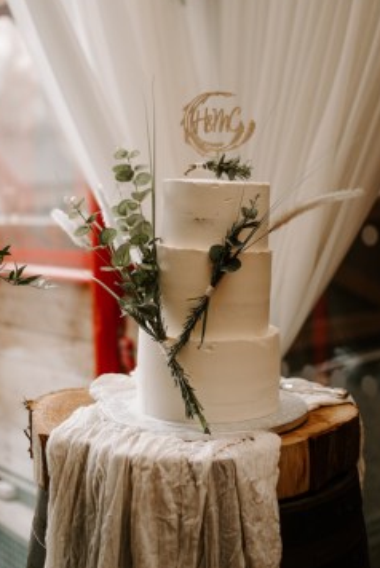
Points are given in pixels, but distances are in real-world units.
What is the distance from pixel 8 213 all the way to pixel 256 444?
1559mm

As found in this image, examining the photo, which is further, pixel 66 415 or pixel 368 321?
pixel 368 321

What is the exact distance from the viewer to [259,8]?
2059 mm

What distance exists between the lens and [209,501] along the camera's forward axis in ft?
3.94

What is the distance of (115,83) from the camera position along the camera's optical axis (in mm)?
1965

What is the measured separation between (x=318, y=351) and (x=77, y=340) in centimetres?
110

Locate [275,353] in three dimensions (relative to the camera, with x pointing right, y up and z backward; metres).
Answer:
(0.17, -0.14, -1.43)

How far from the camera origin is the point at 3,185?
8.18ft

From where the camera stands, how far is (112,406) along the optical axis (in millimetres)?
1499

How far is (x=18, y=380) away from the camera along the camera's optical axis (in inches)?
97.1

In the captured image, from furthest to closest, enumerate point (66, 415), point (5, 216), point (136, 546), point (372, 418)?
point (372, 418), point (5, 216), point (66, 415), point (136, 546)

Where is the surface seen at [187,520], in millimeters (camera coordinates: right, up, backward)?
(-4, -395, -1204)

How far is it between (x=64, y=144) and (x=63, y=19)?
61cm

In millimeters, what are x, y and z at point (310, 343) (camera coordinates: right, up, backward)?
(509, -250, -2969)

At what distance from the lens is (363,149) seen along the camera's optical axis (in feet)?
6.18

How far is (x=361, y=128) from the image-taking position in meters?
1.87

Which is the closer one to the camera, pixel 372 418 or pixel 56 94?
pixel 56 94

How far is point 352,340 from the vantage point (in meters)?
3.75

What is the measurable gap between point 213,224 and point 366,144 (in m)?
0.73

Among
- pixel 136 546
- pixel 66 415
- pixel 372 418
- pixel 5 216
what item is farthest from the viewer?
pixel 372 418

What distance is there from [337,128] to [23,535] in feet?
5.41

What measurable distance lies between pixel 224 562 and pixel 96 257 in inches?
49.8

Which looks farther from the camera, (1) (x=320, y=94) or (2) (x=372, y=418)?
(2) (x=372, y=418)
